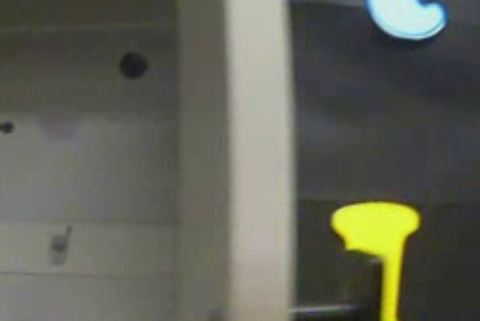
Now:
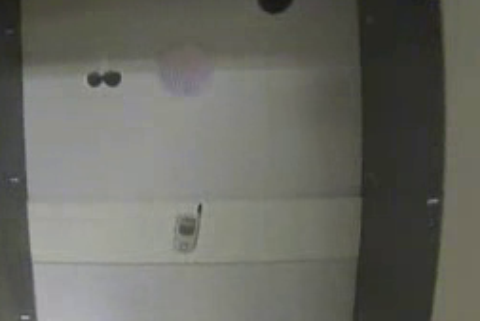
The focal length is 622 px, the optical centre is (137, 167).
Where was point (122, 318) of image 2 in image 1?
[6, 316]
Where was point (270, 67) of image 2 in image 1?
[124, 121]
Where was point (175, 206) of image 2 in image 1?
[50, 227]
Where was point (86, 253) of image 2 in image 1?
out of view
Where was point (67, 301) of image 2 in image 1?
out of view
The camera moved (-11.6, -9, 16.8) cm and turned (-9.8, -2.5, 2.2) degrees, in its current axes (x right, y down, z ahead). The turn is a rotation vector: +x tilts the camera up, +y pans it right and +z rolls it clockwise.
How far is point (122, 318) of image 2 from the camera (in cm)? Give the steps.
In image 1: (6, 316)
Lens distortion: too large to triangulate
Estimated depth ≈ 66.0 cm
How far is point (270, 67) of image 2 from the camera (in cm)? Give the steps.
In image 1: (124, 121)
Lens distortion: too large to triangulate
Estimated depth ≈ 60.4 cm
